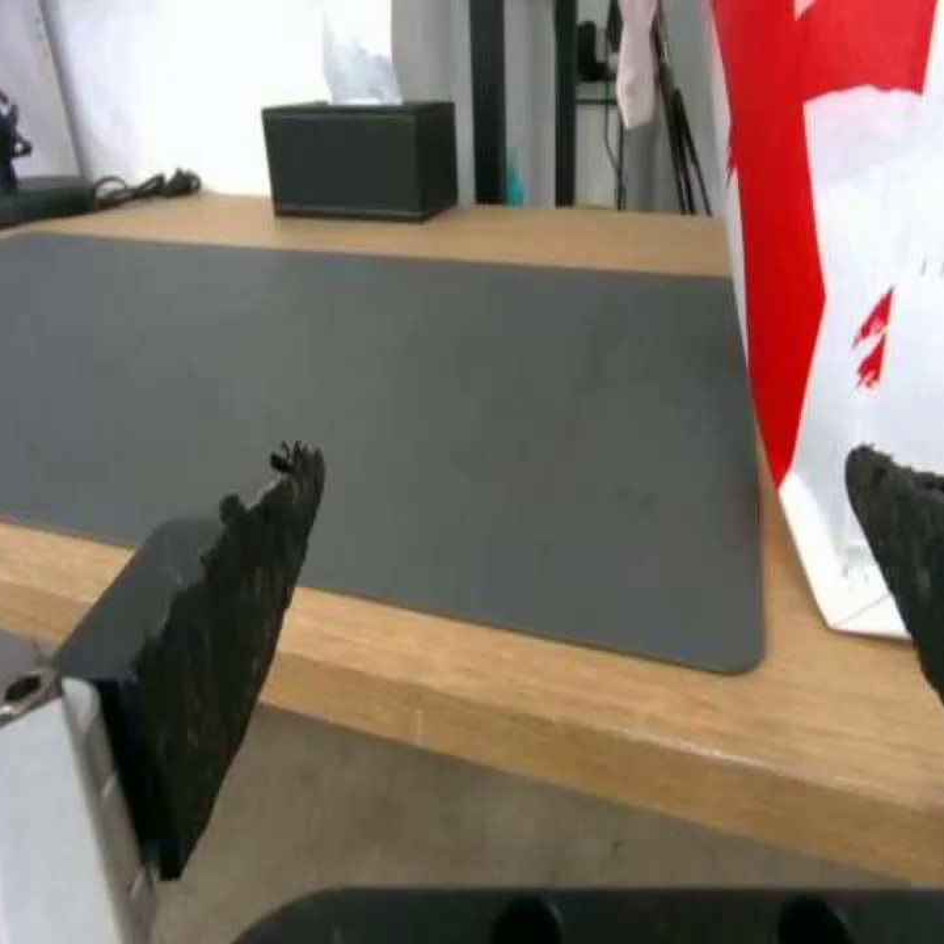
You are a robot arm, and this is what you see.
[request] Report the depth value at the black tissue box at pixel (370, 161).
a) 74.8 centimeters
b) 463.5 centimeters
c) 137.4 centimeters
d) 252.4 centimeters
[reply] a
